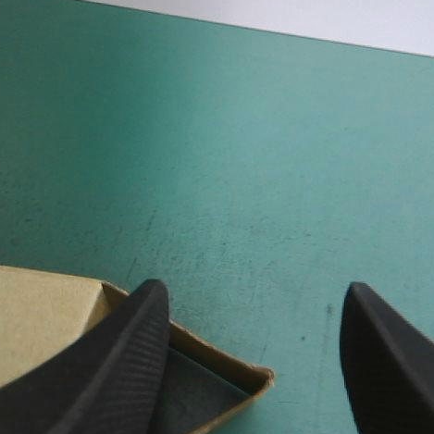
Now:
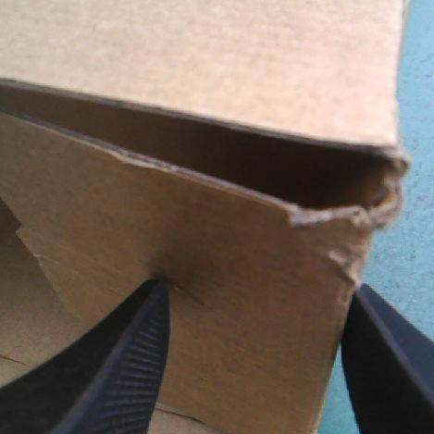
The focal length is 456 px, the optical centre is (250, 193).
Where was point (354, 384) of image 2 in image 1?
on the gripper
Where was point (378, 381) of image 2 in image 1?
on the gripper
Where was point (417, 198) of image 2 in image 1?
[171, 259]
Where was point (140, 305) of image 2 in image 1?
on the gripper
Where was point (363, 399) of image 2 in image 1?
on the gripper
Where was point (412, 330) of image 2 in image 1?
on the gripper
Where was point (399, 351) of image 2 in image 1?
on the gripper
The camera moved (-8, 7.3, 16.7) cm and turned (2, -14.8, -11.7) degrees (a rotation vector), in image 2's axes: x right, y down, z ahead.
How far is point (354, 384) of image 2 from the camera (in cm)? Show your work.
Match in image 1: it moves with the camera, so can't triangulate
Estimated depth: about 10.9 cm
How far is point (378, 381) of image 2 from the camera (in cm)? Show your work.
Match in image 1: it moves with the camera, so can't triangulate
Estimated depth: about 9.3 cm
